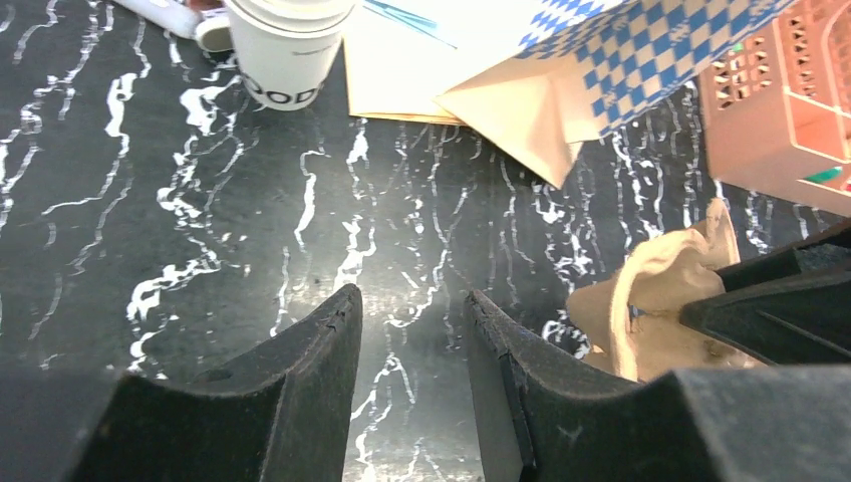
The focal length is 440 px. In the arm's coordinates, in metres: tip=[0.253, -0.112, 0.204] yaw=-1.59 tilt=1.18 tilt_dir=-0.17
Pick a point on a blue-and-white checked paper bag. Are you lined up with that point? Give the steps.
Blue-and-white checked paper bag: pixel (607, 54)
Where the gripper would land, going straight down: (326, 335)
Gap right in the image ~ 0.171 m
Gap up in the image ~ 0.197 m
Image right, in the arm's axes = (cos(yaw), sin(yaw)) = (cos(-1.59), sin(-1.59)) = (-0.019, -1.000)
Image up, in the arm's axes = (-sin(yaw), cos(yaw)) = (1.000, -0.019)
Move = gap right * image right + gap up * image up = 0.171 * (-0.019, -1.000) + 0.197 * (1.000, -0.019) = (0.194, -0.175) m
Target = tip + move = (0.253, -0.112) + (0.194, -0.175) = (0.447, -0.287) m
Distance to move = sqrt(0.194**2 + (-0.175)**2) = 0.261 m
Lined up (within 0.02 m)? 0.261 >= 0.02, so no
